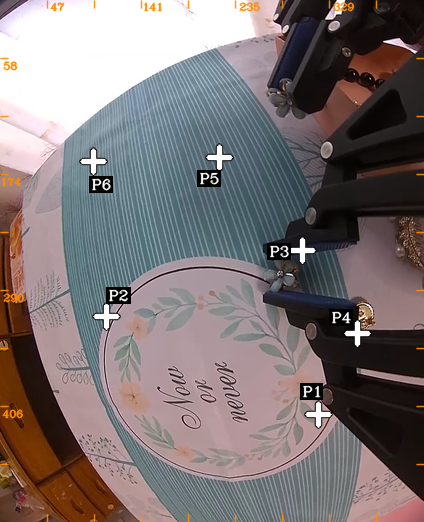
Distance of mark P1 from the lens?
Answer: 0.11 m
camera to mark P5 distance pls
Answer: 0.15 m
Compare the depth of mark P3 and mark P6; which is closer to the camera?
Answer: Mark P3
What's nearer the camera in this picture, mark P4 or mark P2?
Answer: Mark P4
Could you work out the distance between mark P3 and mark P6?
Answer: 0.22 m
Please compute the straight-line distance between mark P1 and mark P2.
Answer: 0.19 m
